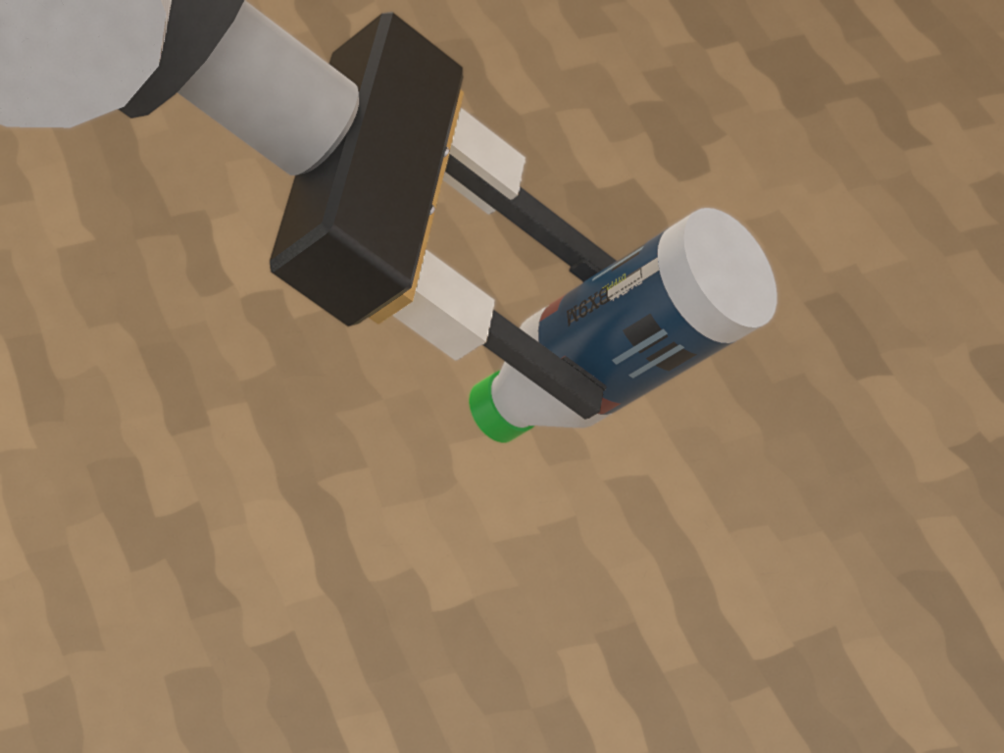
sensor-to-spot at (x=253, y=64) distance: 3.1 ft
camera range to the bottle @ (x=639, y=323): 3.3 ft
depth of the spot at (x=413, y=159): 3.2 ft
